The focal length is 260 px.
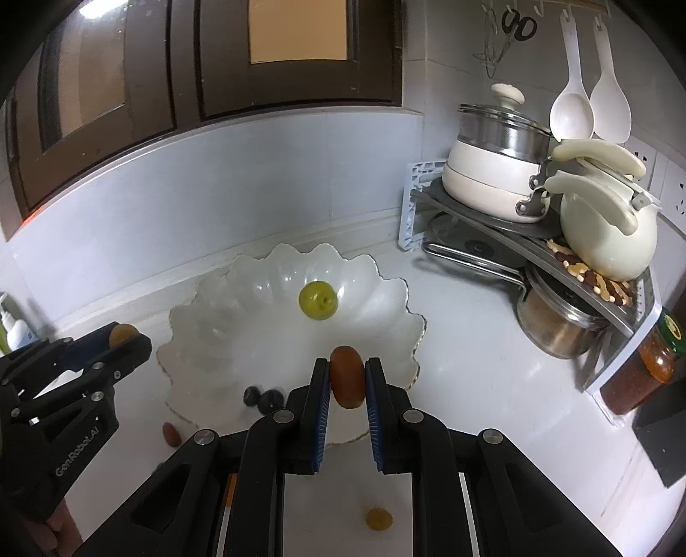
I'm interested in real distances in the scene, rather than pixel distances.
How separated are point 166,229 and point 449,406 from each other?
1.427ft

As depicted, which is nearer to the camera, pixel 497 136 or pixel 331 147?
pixel 497 136

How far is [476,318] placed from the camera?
13.76 inches

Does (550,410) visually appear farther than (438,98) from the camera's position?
No

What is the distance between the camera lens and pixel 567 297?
0.24 metres

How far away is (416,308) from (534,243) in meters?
0.19

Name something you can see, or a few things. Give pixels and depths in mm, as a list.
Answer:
- corner rack (530, 249): 258 mm
- white scalloped bowl (206, 326): 297 mm
- small yellow fruit (378, 519): 158 mm
- reddish-brown fruit (172, 434): 208 mm
- green fruit (318, 300): 317 mm
- brown oval fruit (347, 377): 112 mm

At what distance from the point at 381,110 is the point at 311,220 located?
22.6 cm

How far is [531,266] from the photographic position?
0.29 meters

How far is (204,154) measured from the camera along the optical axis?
10.94 inches

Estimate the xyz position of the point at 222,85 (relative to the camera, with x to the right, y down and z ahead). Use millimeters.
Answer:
(-185, -312, 268)

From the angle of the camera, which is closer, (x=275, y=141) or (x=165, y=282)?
(x=275, y=141)

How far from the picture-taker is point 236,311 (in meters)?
0.33

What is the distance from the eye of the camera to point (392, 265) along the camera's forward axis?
0.45 m

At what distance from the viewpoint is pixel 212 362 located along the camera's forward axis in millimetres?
276

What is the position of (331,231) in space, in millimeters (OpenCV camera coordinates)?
(-26, -107, 443)

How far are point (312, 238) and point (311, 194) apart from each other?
0.08 meters

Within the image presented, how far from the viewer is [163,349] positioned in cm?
22.7
